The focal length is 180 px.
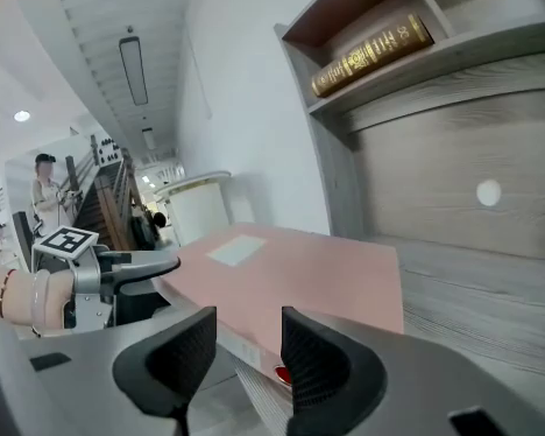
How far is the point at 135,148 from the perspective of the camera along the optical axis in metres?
3.264

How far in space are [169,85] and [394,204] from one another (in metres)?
3.186

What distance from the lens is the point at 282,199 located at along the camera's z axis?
2.726 ft

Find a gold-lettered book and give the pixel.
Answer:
(375, 53)

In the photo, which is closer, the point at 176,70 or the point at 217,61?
the point at 217,61

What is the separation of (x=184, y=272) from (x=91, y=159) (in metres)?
6.259

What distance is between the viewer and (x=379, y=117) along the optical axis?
13.61 inches

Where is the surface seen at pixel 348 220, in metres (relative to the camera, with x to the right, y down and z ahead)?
(0.195, 0.007, 0.441)

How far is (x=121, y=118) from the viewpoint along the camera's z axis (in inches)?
87.33

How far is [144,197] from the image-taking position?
12.625 ft

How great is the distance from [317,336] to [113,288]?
0.727 ft

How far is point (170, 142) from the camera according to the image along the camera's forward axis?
355.9 centimetres

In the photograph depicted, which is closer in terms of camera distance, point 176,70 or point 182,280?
point 182,280

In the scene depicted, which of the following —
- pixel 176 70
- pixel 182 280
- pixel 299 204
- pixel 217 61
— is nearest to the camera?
pixel 182 280

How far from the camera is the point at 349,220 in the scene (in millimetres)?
443

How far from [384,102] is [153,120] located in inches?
156.73

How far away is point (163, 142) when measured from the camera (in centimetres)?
355.9

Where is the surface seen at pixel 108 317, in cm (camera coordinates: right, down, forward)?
(-15.8, 9.9, 11.4)

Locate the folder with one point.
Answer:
[305, 267]
